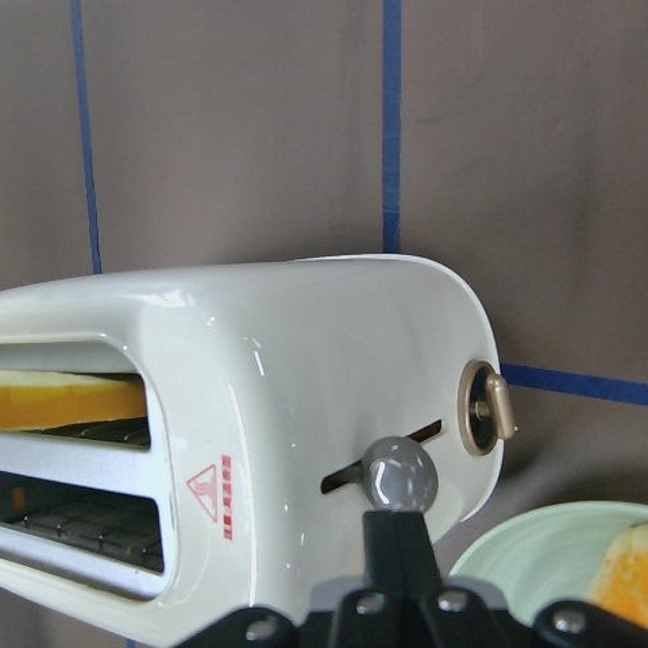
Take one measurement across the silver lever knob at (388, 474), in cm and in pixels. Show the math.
Actual span ≈ 2.2 cm
Opposite edges: (361, 474), (436, 474)
Span in the image = 436 − 361 = 75 px
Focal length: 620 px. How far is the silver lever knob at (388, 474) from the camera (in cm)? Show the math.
Distance = focal length × actual span ÷ span in the image = 620 × 2.2 ÷ 75 = 18.2 cm
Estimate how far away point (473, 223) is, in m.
0.296
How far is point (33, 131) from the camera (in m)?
0.468
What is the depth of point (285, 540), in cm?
16.8
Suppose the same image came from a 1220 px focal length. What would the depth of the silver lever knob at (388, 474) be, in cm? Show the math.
Distance = focal length × actual span ÷ span in the image = 1220 × 2.2 ÷ 75 = 35.8 cm
